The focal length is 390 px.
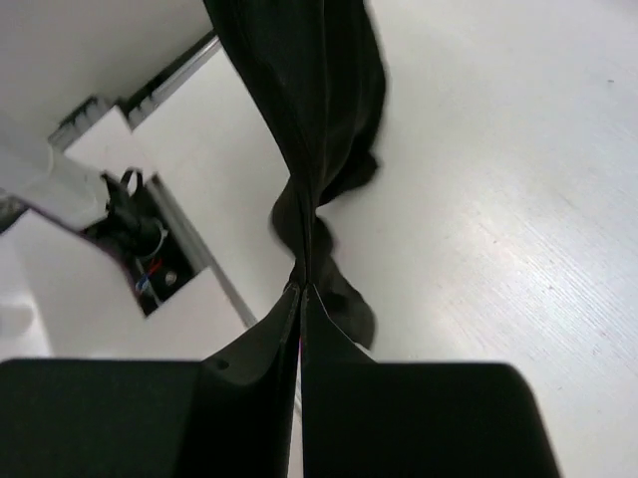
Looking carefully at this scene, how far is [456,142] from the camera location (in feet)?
1.631

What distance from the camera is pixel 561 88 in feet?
1.544

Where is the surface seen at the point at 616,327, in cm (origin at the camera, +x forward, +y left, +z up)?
(39.4, -30.3, -8.4)

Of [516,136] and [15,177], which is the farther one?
[516,136]

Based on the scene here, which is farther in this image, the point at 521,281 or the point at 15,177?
the point at 521,281

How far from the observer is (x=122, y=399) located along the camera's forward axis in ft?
0.102

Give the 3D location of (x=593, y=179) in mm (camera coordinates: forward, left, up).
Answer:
(434, -309, 74)

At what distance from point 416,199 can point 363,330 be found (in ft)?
0.580

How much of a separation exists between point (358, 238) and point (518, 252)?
0.189 m

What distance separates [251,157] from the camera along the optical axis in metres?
0.597

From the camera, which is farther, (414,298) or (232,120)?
(232,120)

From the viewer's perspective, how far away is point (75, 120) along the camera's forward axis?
757mm

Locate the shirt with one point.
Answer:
[310,110]

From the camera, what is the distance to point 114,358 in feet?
1.911

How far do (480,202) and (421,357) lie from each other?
0.197 m

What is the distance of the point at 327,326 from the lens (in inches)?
3.90

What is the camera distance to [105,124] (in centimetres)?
72.4

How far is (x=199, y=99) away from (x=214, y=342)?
40.9 centimetres
